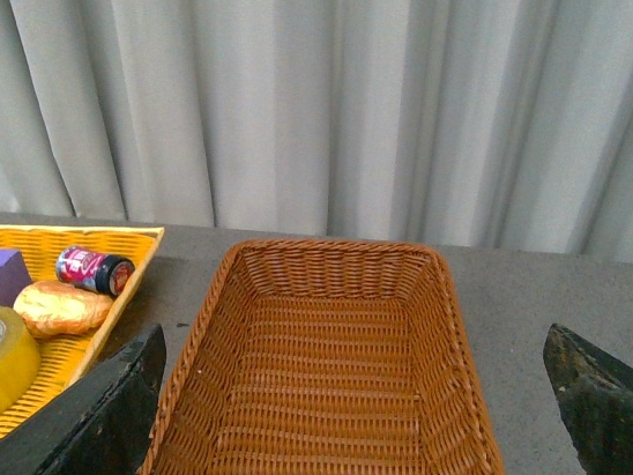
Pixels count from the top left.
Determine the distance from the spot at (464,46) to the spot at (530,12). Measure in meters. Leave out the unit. 0.078
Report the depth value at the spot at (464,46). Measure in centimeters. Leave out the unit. 56.1
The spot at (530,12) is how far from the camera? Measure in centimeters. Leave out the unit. 51.8
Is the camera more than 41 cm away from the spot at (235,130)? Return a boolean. True
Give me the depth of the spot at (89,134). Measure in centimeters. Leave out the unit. 62.8
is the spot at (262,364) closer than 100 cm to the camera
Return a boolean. True
